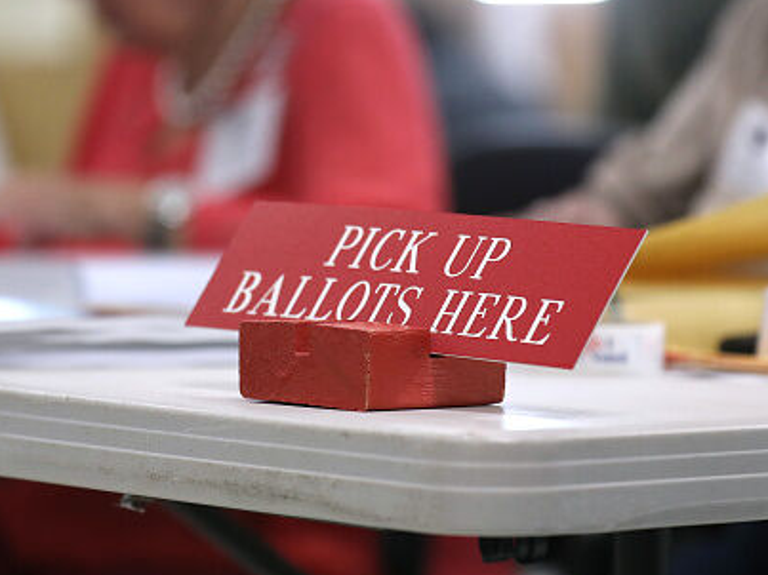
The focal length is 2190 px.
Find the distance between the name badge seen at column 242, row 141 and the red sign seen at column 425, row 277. 114.5 centimetres
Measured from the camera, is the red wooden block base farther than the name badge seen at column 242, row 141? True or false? false
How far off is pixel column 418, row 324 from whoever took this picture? 113.4 centimetres
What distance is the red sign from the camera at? 114.4 centimetres
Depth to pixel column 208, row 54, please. 235.3 centimetres
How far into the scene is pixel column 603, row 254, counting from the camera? 111.5 centimetres
